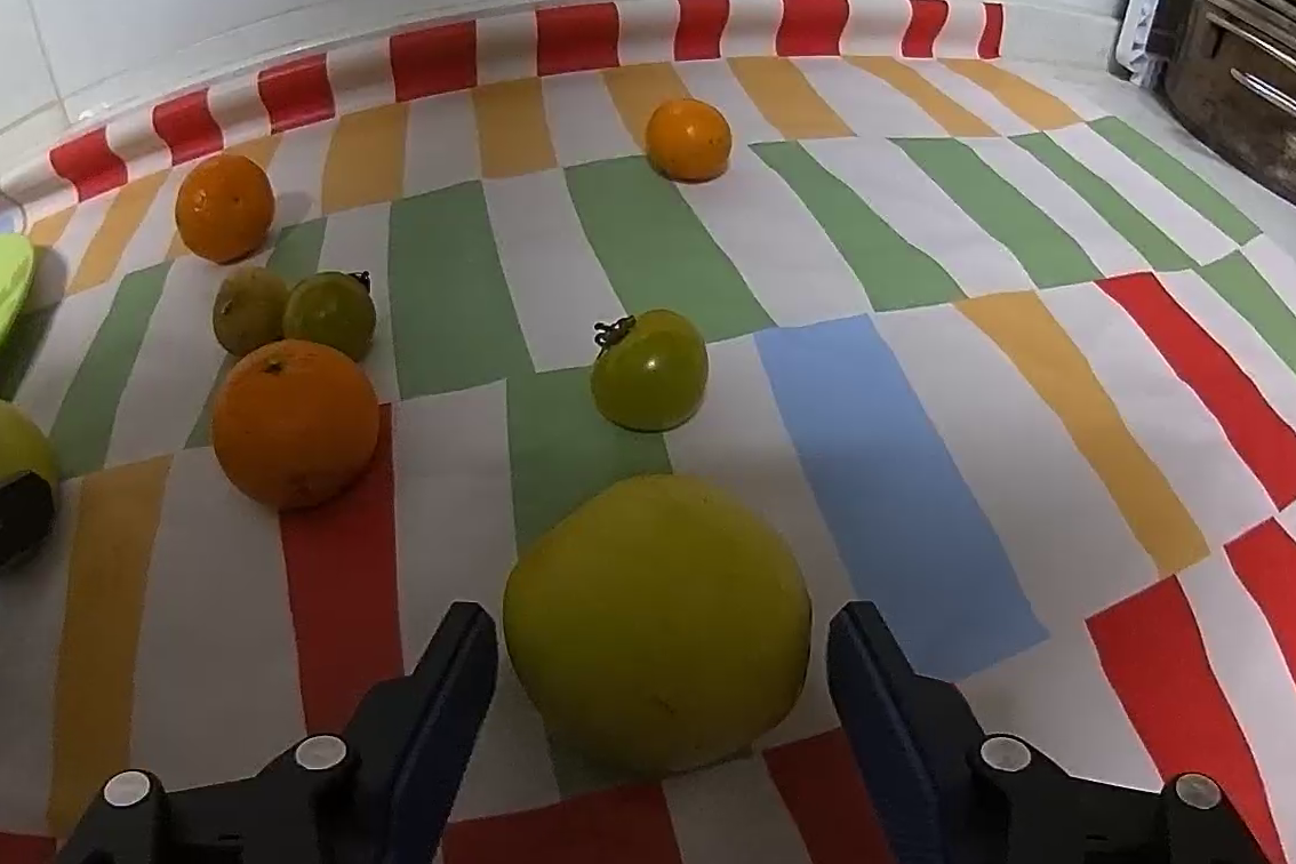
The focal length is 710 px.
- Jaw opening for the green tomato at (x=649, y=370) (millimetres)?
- 28 mm
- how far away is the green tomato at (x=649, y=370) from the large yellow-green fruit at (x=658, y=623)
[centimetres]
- 8 cm
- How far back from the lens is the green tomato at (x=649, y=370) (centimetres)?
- 16 cm
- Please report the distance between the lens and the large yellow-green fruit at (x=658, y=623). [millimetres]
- 96 mm
